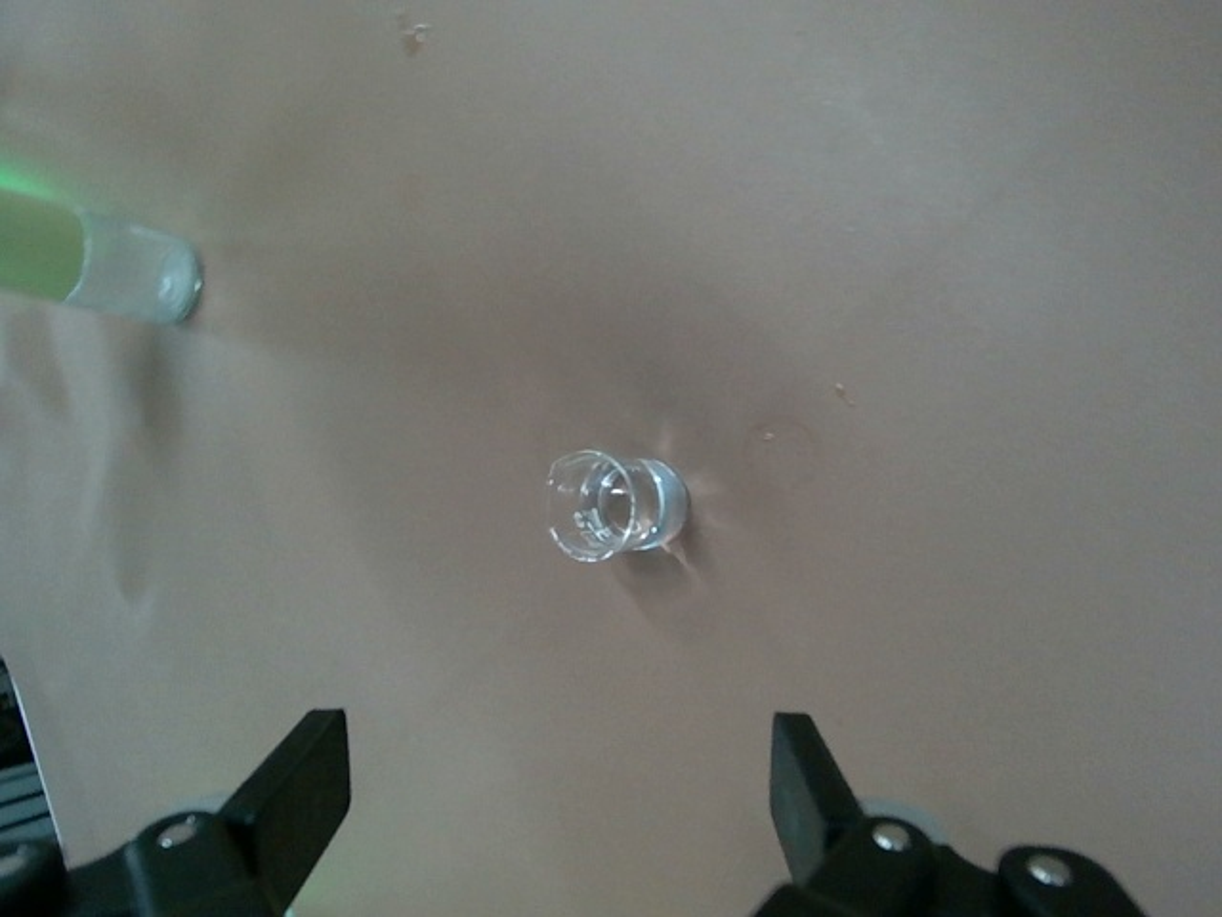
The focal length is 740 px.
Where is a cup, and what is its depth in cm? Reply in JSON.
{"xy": [638, 520], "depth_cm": 35.6}
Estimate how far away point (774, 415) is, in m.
0.347
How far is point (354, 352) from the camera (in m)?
0.498
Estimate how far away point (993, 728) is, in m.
0.295
